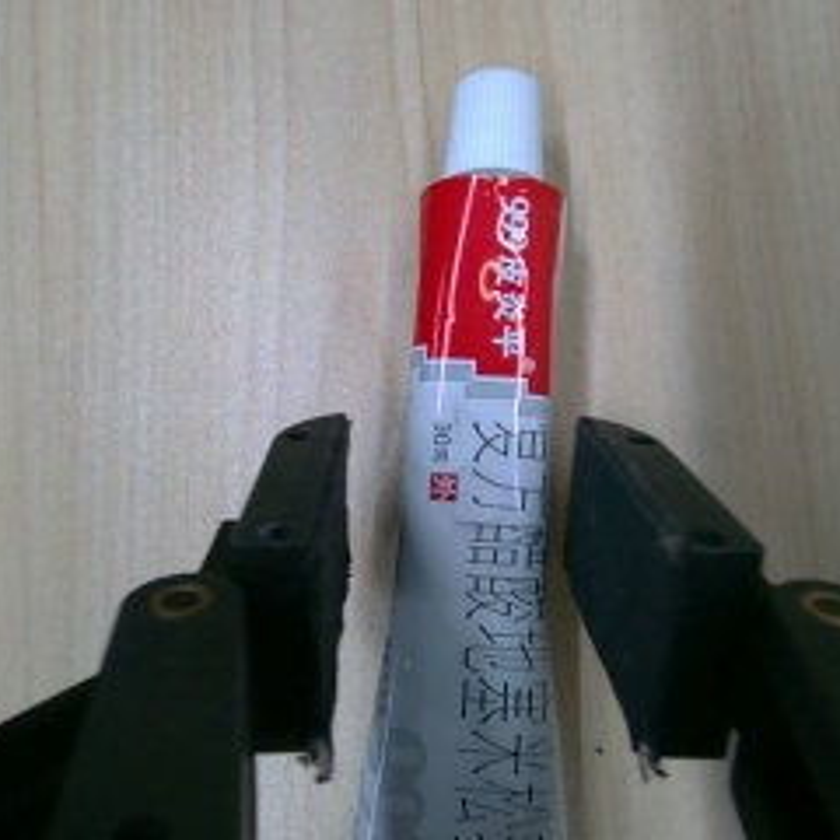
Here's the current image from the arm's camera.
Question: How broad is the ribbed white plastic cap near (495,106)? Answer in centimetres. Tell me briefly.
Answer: 1.3 centimetres wide.

